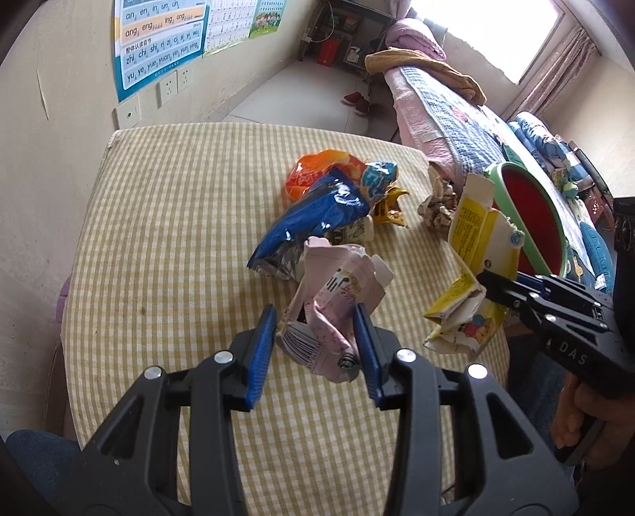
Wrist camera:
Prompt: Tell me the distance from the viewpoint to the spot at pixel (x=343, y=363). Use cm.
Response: 9.6

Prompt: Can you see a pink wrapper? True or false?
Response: True

